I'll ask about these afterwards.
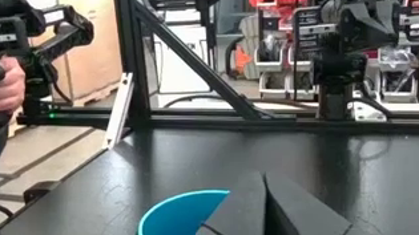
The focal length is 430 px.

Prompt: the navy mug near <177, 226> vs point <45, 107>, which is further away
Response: Point <45, 107>

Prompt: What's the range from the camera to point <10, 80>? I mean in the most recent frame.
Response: 0.624 m

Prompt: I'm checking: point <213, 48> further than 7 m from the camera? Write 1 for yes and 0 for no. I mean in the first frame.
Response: 0

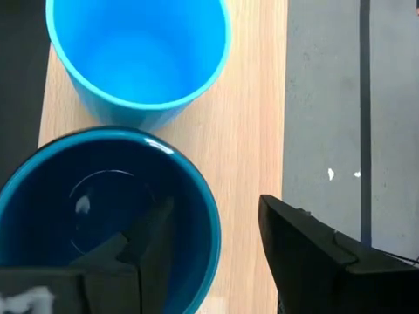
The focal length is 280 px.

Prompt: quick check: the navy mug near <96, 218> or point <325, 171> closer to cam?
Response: The navy mug near <96, 218>

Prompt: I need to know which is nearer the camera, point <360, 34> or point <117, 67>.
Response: Point <117, 67>

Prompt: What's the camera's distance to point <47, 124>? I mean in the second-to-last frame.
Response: 0.916 m

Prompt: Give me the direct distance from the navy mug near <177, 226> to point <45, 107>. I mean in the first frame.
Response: 0.711 m

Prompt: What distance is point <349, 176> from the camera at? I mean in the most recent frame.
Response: 1.518 m

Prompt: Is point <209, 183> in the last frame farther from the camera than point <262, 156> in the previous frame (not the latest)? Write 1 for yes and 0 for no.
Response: 0

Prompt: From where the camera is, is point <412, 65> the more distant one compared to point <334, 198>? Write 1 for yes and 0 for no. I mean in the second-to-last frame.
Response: 1

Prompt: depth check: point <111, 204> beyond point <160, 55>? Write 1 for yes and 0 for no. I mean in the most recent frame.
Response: 0

